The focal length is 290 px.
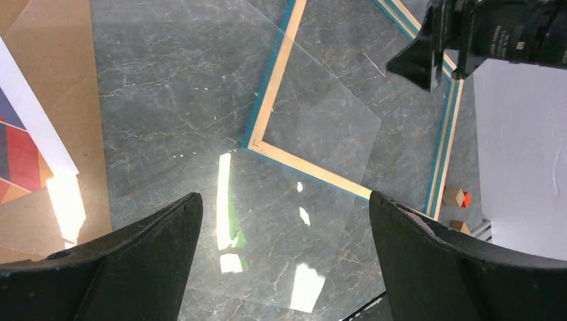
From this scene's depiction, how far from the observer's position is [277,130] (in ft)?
1.208

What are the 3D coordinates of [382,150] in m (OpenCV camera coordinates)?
(0.161, -0.019, 0.492)

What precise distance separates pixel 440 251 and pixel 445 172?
0.571 metres

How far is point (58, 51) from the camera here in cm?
23.8

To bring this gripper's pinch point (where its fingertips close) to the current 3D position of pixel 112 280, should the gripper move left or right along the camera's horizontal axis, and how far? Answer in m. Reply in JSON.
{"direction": "left", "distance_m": 0.042}

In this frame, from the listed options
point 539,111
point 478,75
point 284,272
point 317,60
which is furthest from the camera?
point 478,75

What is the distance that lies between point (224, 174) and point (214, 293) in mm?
135

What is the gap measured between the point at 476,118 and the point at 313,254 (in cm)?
60.3

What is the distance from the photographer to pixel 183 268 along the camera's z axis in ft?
0.395

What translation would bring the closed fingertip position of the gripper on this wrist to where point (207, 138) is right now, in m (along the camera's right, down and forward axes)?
(-0.086, -0.044, 0.168)

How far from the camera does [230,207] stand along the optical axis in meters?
0.334

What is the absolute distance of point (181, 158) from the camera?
302 mm

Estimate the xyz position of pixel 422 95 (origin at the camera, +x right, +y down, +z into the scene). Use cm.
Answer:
(26.3, -12.7, 56.1)

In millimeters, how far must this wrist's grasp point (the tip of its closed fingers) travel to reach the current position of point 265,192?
214

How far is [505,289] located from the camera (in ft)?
0.181

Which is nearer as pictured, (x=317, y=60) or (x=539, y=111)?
(x=317, y=60)

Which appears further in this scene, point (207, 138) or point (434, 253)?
point (207, 138)

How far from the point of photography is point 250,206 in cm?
34.9

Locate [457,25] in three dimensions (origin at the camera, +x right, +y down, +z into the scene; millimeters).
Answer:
(172, -138, 291)

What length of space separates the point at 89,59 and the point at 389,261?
0.930ft

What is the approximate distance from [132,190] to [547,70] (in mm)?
807

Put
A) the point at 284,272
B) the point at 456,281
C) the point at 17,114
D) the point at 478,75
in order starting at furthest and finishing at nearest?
1. the point at 478,75
2. the point at 284,272
3. the point at 17,114
4. the point at 456,281

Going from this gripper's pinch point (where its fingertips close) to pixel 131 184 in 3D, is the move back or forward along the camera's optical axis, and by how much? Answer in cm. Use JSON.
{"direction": "forward", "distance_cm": 12.5}

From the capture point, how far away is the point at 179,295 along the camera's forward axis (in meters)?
0.117

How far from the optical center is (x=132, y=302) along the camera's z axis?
8.1 cm

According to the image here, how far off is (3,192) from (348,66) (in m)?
0.415

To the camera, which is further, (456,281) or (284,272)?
(284,272)
